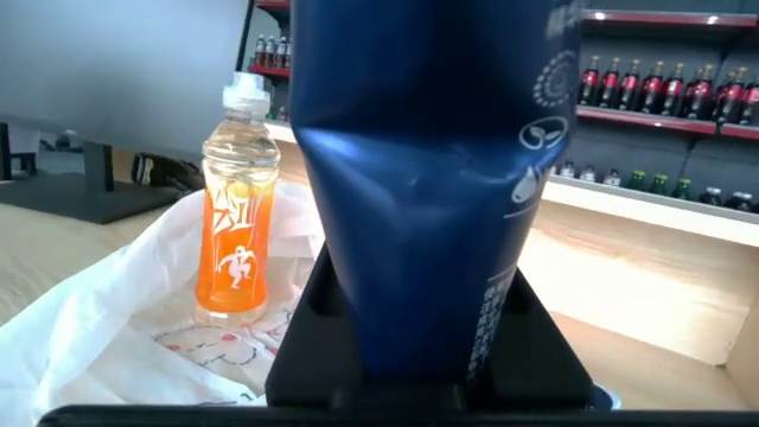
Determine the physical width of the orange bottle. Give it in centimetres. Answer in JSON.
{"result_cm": 5.7}
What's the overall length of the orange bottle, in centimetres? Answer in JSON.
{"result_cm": 23.1}
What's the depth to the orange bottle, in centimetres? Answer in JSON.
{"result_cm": 33.6}
